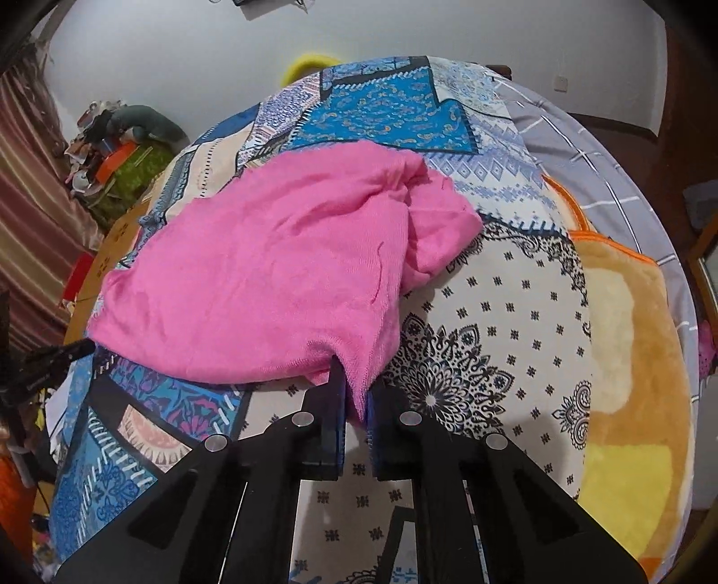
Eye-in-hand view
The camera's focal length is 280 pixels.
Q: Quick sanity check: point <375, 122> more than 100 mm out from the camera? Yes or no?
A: Yes
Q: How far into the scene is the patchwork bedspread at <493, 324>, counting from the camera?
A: 163 mm
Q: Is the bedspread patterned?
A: Yes, the bedspread is patterned.
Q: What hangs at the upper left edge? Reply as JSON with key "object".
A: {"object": "curtain"}
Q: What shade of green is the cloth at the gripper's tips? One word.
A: Pink
